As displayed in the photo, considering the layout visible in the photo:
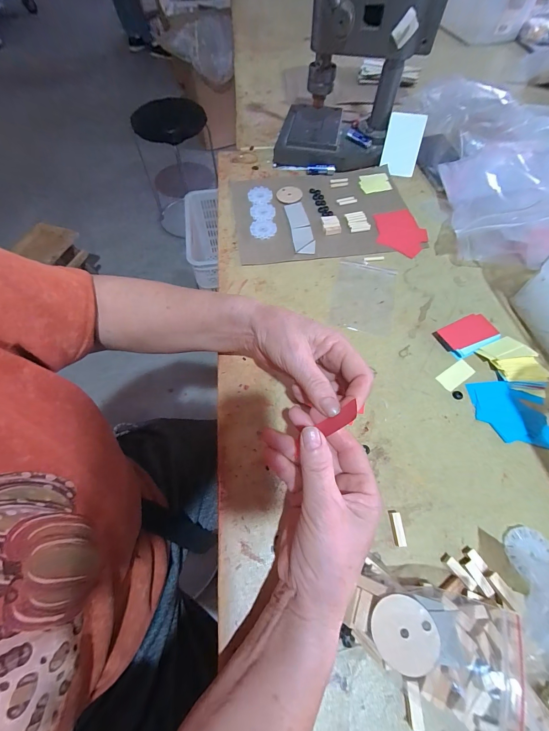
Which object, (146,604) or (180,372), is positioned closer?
(146,604)

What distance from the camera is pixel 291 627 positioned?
18.1 cm

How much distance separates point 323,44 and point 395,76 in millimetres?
123

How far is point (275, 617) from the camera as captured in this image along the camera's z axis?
0.195 metres

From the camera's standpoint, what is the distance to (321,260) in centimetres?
42.1

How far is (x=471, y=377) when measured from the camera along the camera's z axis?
33.5 cm

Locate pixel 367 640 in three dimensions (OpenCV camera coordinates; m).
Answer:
(0.068, 0.199, 0.211)

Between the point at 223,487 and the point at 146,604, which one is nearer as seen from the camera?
the point at 223,487

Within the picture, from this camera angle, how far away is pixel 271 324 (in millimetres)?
254

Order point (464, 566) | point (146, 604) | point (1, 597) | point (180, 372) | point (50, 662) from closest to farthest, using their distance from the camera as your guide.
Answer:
point (1, 597), point (50, 662), point (464, 566), point (146, 604), point (180, 372)

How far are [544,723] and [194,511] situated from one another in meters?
0.381

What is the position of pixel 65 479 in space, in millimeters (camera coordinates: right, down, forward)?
(-167, 91, 234)

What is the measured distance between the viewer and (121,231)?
5.712 ft

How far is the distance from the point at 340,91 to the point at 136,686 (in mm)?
1148

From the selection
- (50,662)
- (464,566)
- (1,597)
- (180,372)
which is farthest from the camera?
(180,372)

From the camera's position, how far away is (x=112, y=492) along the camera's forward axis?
282mm

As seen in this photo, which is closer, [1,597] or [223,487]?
[1,597]

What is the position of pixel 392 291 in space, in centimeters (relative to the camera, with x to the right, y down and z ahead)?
(15.9, -10.0, 39.5)

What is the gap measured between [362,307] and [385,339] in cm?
5.3

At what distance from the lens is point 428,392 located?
0.328 meters

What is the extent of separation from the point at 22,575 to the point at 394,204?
24.36 inches

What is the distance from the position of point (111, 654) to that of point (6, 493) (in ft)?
0.713

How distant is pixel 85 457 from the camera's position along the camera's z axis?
0.265 metres
